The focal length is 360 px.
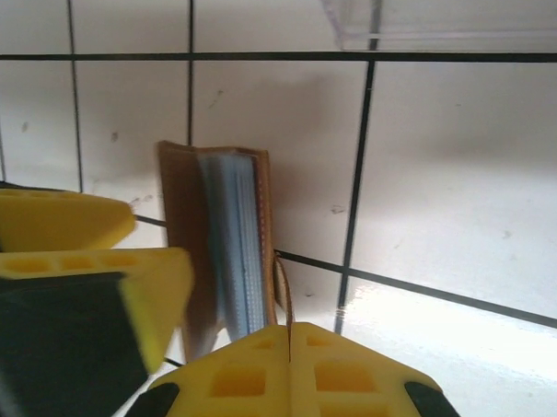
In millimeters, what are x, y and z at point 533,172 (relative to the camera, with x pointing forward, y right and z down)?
(137, 98, -14)

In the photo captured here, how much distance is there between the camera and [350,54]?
0.525 ft

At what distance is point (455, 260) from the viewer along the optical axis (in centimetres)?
15.6

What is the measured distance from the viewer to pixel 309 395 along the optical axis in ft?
0.193

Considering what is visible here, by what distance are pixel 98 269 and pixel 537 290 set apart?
0.161 meters

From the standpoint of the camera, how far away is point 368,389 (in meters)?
0.069

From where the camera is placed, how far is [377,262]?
0.566 ft

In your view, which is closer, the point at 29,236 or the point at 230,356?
the point at 230,356

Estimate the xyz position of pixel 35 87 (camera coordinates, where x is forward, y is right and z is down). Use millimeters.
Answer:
(265, -177, -88)

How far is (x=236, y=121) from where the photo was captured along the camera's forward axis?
0.193 metres

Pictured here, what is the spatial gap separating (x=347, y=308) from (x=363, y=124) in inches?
3.59

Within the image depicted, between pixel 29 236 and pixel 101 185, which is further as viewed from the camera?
pixel 101 185

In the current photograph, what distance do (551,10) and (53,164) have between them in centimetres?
30.4

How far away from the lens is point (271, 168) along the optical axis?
0.189 metres

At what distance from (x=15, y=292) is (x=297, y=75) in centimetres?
14.1

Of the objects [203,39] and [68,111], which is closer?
[203,39]

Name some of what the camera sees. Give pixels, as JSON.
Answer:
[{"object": "card holder", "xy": [181, 217]}]

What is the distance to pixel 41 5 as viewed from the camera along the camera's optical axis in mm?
245
